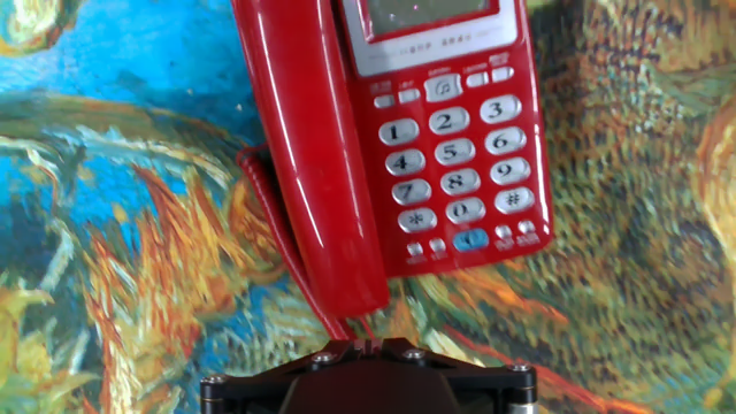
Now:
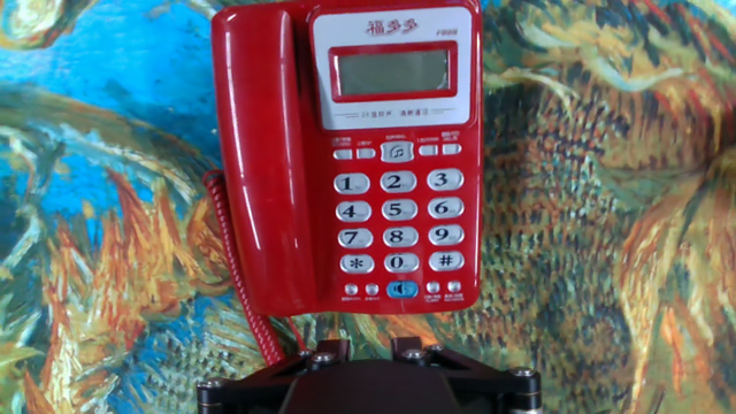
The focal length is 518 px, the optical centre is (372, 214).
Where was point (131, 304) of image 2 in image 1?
[183, 307]
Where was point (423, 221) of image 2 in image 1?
[482, 160]
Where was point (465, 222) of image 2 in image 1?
[528, 153]
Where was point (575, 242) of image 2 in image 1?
[646, 157]
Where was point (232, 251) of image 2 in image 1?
[282, 231]
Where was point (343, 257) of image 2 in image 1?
[400, 214]
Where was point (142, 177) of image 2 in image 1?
[171, 169]
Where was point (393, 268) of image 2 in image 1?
[458, 218]
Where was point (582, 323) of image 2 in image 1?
[669, 244]
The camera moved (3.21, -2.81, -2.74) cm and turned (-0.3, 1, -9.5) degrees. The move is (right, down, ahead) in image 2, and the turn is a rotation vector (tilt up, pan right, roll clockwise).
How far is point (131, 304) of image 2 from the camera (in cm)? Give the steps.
In image 1: (183, 307)
Lens distortion: small
Without the rotation = (183, 307) rotated by (0.3, -1, 9.5) degrees = (160, 271)
Parallax in y = 271 − 304 = -33 px
Pixels from centre = 271 − 214 = 57 px
Depth = (focal length × move down − pixels from centre × move ahead) / parallax = (518 × (-2.81) − 57 × (-2.74)) / (-33) = (-1455.58 − (-156.18)) / (-33) = -1299.4 / (-33) = 39.4 cm
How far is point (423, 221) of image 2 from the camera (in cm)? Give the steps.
In image 1: (482, 160)
Lens distortion: small
Without the rotation = (482, 160) rotated by (0.3, -1, 9.5) degrees = (480, 176)
Parallax in x = 480 − 423 = 57 px
Pixels from centre = 480 − 372 = 108 px
Depth = (focal length × move right − pixels from centre × move ahead) / parallax = (518 × 3.21 − 108 × (-2.74)) / 57 = (1662.78 − (-295.92)) / 57 = 1958.7 / 57 = 34.4 cm
